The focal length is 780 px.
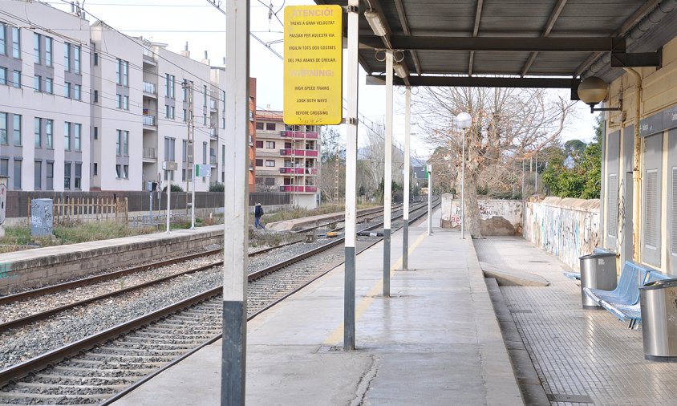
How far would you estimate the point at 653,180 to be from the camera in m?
11.6

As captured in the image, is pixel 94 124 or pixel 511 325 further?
pixel 94 124

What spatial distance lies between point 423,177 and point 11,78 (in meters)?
25.2

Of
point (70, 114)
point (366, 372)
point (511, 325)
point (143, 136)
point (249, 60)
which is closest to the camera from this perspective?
point (249, 60)

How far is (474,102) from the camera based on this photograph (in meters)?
30.5

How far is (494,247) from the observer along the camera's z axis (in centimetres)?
2750

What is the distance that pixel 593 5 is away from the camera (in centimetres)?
1028

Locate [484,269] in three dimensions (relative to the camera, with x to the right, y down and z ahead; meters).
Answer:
(3.04, 1.40, 16.36)

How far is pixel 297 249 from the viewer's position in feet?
85.8

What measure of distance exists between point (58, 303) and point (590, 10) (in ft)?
32.4

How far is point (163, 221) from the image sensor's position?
4044 centimetres

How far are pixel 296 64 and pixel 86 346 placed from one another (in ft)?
13.9

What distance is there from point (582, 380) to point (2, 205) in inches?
804

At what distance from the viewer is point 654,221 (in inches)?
452

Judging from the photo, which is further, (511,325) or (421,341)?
(511,325)

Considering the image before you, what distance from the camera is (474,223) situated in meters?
31.8

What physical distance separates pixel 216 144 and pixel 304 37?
73403 millimetres

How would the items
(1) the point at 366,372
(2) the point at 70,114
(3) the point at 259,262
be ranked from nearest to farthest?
(1) the point at 366,372
(3) the point at 259,262
(2) the point at 70,114

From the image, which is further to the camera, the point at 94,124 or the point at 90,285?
the point at 94,124

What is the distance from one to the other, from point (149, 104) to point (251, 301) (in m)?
55.7

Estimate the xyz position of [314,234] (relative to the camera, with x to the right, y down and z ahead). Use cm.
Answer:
(-92, 124, 3058)

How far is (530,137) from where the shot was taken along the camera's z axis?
29.6m

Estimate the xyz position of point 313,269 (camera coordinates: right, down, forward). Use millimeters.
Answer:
(-638, 1671, 19766)
